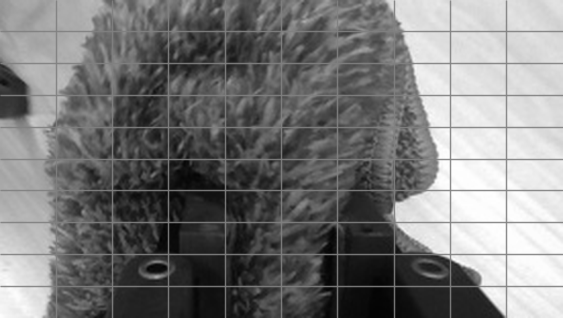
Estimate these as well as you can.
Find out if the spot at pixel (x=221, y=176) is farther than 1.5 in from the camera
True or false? True.
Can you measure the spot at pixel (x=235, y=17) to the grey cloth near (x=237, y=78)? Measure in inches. Roughly 0.4 in in a straight line.
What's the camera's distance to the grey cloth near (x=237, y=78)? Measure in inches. Depth: 3.2 in.
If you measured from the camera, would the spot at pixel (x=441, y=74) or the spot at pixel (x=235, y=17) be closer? The nearer one is the spot at pixel (x=235, y=17).
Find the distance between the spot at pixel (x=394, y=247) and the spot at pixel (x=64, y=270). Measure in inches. Around 2.7 in, point to point.
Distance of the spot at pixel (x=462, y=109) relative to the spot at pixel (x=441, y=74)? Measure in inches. Roughly 0.9 in in a straight line.
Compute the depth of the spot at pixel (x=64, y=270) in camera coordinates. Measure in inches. Approximately 3.6 in.
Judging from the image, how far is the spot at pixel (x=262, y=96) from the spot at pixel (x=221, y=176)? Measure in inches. Somewhere around 0.7 in.
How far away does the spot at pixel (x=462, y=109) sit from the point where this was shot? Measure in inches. It's about 9.8 in away.
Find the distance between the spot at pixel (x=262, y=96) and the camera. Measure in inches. The depth is 3.1 in.
